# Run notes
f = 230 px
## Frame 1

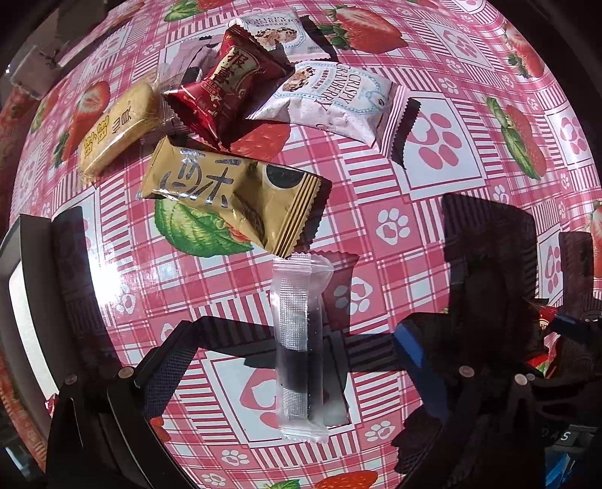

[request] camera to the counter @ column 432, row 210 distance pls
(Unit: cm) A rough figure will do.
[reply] 11cm
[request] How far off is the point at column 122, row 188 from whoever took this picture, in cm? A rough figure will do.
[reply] 11cm
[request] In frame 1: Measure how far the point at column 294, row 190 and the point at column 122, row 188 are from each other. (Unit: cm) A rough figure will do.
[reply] 11cm
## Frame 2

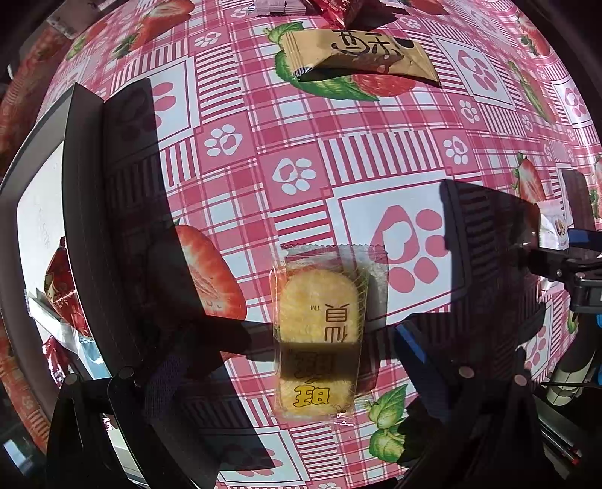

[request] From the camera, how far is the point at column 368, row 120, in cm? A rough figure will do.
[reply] 10cm
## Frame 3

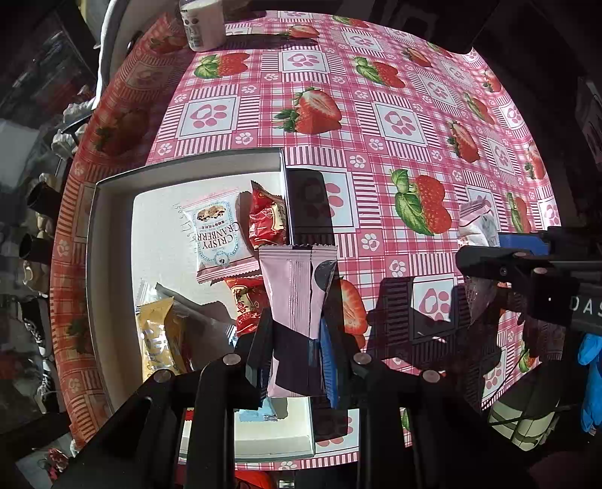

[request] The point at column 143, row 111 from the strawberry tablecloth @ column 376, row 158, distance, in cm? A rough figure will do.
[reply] 32cm
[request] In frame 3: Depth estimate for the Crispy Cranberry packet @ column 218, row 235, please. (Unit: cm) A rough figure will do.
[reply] 19cm
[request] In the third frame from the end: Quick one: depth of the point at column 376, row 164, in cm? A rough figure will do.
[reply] 11cm
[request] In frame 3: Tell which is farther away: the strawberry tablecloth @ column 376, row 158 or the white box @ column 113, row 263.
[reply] The strawberry tablecloth
